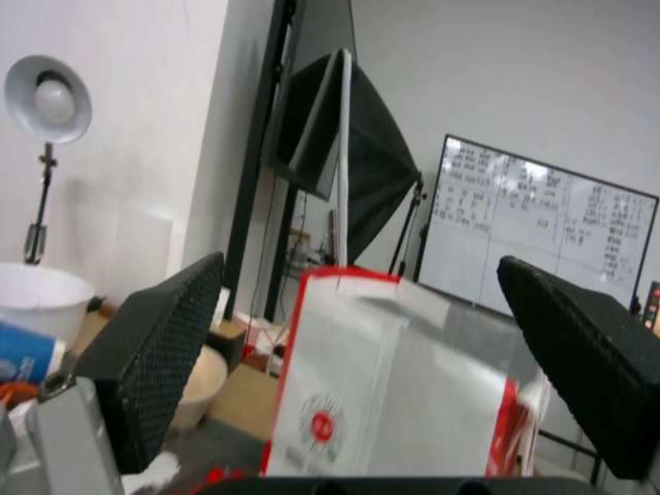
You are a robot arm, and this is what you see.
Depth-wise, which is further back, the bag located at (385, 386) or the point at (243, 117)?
The point at (243, 117)
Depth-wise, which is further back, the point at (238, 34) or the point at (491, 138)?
The point at (491, 138)
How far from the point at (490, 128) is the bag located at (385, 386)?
2.60 metres
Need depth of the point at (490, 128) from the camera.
2.46 metres
